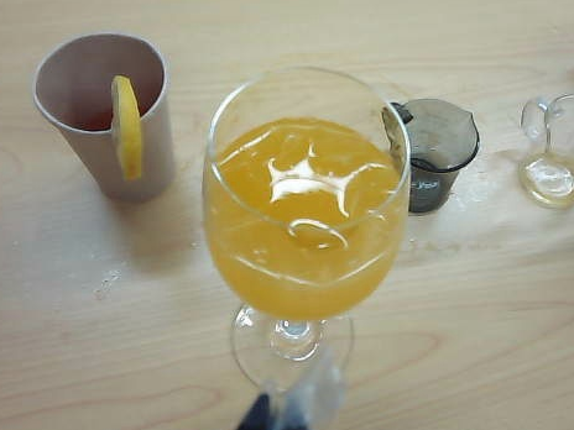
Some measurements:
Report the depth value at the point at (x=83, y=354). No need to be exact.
~0.34 m.
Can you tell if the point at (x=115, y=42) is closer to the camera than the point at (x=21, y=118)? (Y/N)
Y.
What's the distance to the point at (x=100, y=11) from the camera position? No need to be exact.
~0.48 m.
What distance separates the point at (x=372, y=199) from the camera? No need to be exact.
~0.20 m.
